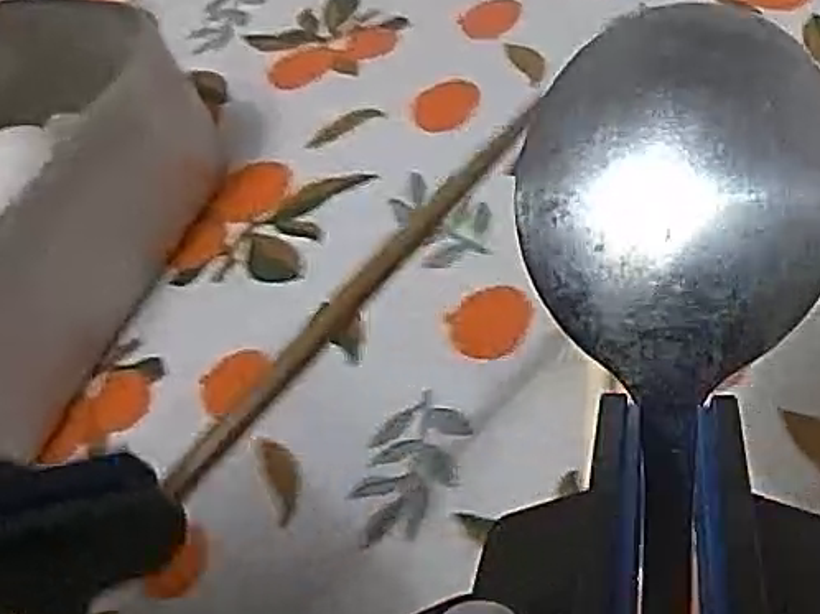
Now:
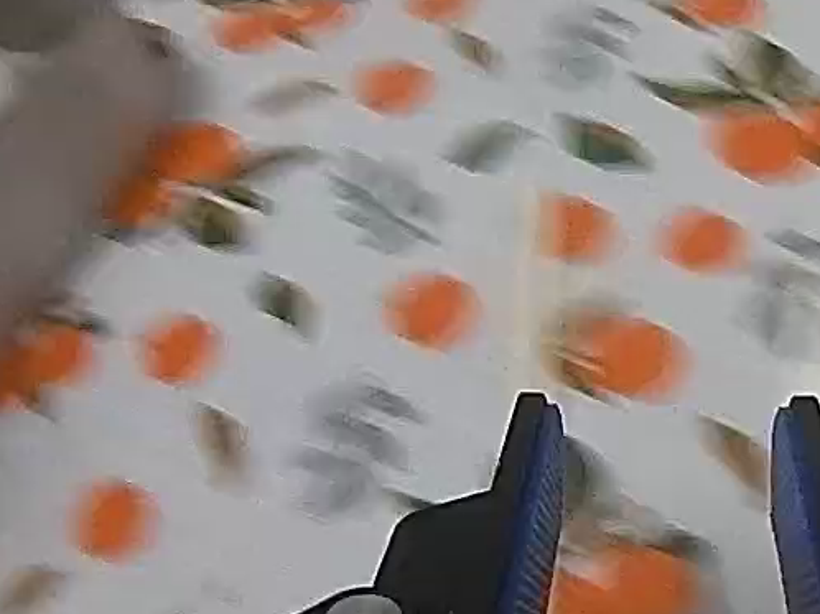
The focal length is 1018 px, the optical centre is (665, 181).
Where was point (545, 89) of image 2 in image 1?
hidden
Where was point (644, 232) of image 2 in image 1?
hidden
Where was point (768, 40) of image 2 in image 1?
out of view
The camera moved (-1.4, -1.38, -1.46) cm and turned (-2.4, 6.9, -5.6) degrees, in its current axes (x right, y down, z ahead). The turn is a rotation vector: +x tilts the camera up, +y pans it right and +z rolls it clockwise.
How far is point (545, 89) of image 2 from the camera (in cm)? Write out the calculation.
In image 1: hidden, so can't triangulate
Estimated depth ≈ 29.4 cm
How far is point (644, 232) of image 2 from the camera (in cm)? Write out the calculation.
In image 1: hidden, so can't triangulate
Estimated depth ≈ 25.9 cm
